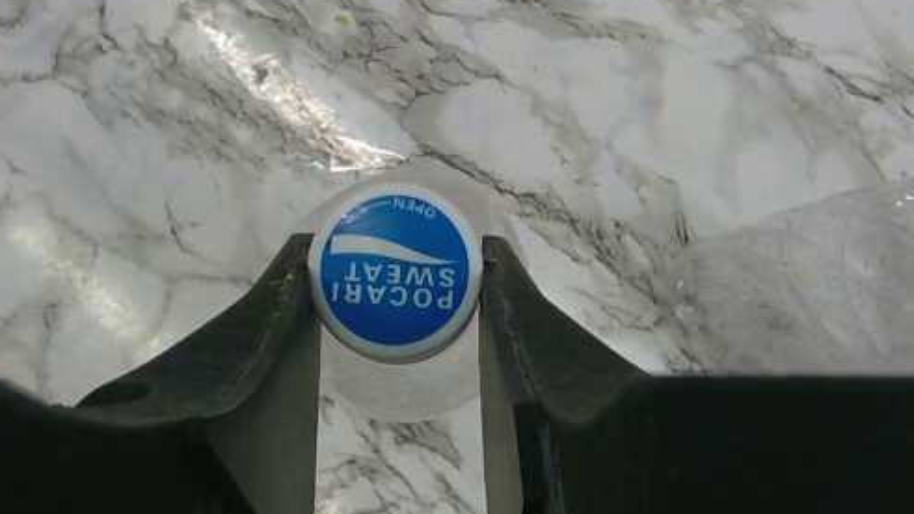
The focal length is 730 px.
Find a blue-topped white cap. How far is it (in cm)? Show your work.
Pixel: (395, 252)
Endpoints: (395, 183), (395, 360)
Apparent span = 360 - 183 = 177 px
Real span ≈ 2.9 cm
Distance from the camera = focal length * real span / apparent span = 730 * 2.9 / 177 = 12.0 cm
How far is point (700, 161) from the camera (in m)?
0.354
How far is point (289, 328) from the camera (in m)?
0.103
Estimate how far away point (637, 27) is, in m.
0.368
